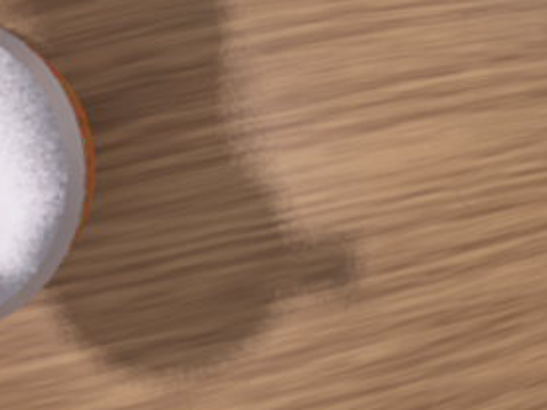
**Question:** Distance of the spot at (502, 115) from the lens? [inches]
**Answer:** Looks like 7.7 in.

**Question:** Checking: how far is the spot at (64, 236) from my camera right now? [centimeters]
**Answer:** Roughly 14.0 cm from the viewpoint.

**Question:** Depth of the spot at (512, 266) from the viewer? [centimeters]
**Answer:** The spot at (512, 266) sits about 20.4 cm away.

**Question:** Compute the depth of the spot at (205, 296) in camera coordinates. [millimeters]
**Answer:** 183 mm or so.

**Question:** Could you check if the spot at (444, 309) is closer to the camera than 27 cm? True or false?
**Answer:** True

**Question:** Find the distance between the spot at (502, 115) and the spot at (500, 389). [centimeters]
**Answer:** Straight line: 9.9 cm.

